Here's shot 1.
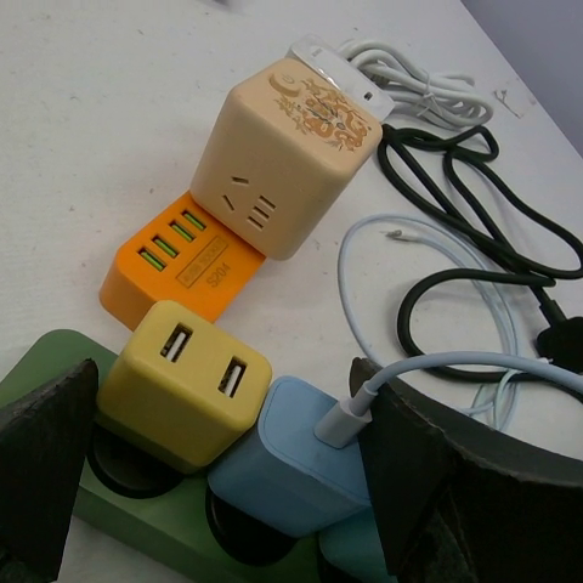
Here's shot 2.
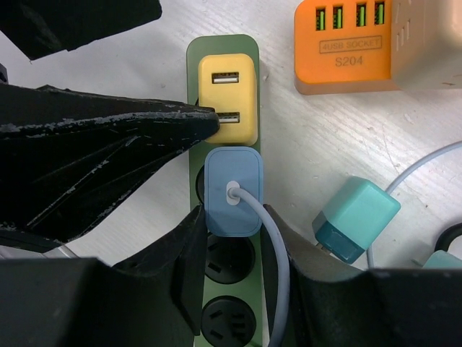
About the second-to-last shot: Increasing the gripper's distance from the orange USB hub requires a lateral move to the right.
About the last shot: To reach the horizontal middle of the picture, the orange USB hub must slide left.
